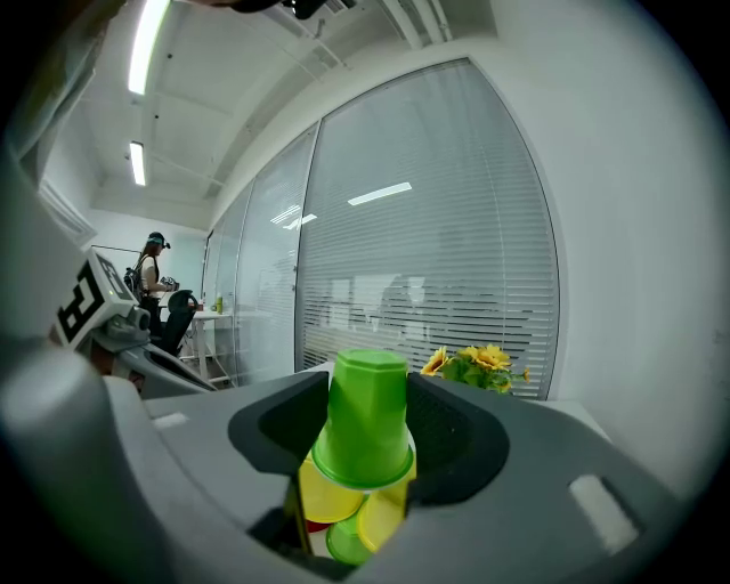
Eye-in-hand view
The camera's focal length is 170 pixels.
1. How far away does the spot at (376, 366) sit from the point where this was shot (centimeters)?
Around 9.4 centimetres.
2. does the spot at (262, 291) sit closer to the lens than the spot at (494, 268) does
No.
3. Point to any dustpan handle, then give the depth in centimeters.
Dustpan handle not visible.
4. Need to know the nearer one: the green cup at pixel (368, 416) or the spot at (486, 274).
The green cup at pixel (368, 416).
